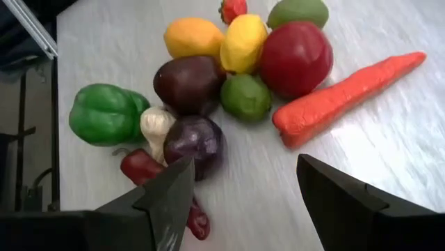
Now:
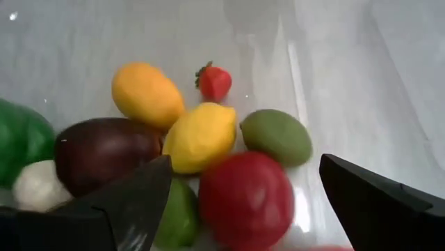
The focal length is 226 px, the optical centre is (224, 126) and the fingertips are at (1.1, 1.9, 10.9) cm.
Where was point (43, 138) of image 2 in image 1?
[140, 100]
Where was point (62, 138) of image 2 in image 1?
[159, 74]
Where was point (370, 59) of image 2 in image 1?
out of view
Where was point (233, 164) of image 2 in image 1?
[277, 35]
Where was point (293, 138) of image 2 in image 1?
[309, 4]
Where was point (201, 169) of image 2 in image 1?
[254, 61]
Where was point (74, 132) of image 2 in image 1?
[163, 71]
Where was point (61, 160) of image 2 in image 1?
[163, 91]
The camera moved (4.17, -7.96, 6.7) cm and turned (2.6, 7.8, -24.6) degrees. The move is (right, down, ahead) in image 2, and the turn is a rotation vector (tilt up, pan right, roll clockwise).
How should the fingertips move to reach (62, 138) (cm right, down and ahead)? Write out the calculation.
In image 1: (159, 74)
Lens distortion: small
With the camera's turn undone = (159, 74) rotated by (-2.6, -7.8, 24.6) degrees = (153, 53)
Disparity in x = 153 − 62 = 91 px
Pixels from centre = 153 − 224 = -71 px
Depth = (focal length × move right − pixels from centre × move ahead) / disparity = (226 × 4.17 − (-71) × 6.7) / 91 = (942.42 − (-475.7)) / 91 = 1418.12 / 91 = 15.6 cm
Right of the camera = (x − centre x) × depth / focal length = (62 − 224) × 15.6 / 226 = -11.2 cm
Down from the camera = (y − centre y) × depth / focal length = (138 − 126) × 15.6 / 226 = 0.8 cm
Offset = (right, down, depth) − fingertips = (-11.2, 0.8, 15.6) − (1.1, 1.9, 10.9) = (-12.3, -1.1, 4.7) cm
Between the fingers? no
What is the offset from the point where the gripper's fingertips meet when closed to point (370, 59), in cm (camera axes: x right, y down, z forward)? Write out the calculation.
In image 1: out of view, so can't triangulate
Depth by eye ≈ 24.1 cm
Right of the camera ≈ 15.8 cm
Down from the camera ≈ -7.2 cm
Offset = (right, down, depth) − fingertips = (15.8, -7.2, 24.1) − (1.1, 1.9, 10.9) = (14.7, -9.1, 13.2) cm
Between the fingers? no
